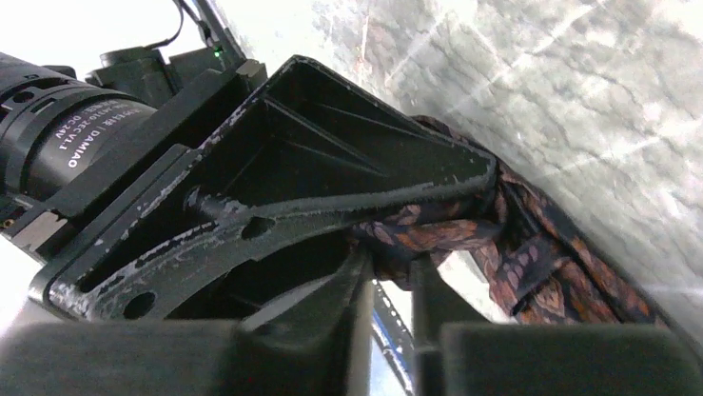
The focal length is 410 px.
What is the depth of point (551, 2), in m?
0.10
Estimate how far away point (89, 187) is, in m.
0.11
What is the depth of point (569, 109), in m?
0.11
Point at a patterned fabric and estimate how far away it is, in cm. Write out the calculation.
Pixel: (556, 287)
Edges: (501, 307), (535, 188)
Apparent span = sqrt((535 - 501)^2 + (307 - 188)^2) = 124 px
True span: about 4.2 cm
Depth = focal length * true span / apparent span = 410 * 4.2 / 124 = 13.9 cm
